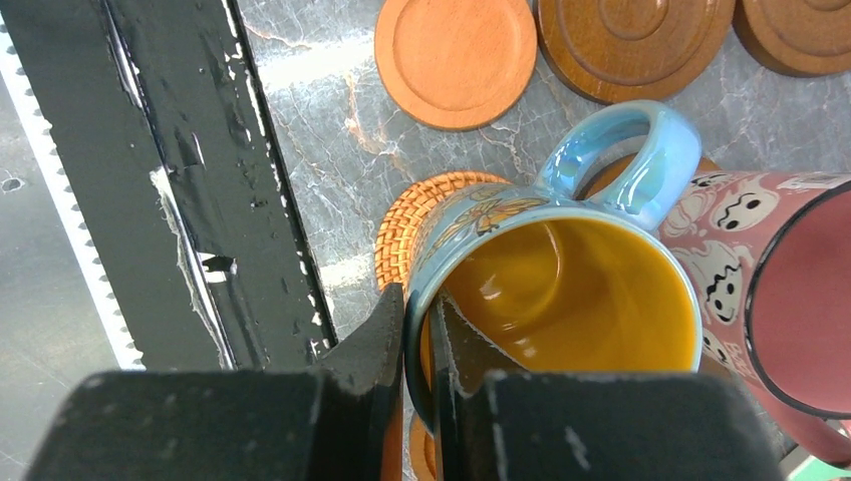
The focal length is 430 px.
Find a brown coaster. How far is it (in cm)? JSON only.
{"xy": [627, 49], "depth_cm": 24.1}
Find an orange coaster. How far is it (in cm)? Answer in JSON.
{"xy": [456, 45], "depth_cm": 23.8}
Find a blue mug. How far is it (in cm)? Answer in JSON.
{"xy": [565, 283], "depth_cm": 17.2}
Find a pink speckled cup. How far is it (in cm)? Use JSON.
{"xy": [755, 230], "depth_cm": 14.8}
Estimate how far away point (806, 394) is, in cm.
15.3
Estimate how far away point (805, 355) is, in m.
0.162
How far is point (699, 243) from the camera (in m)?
0.169
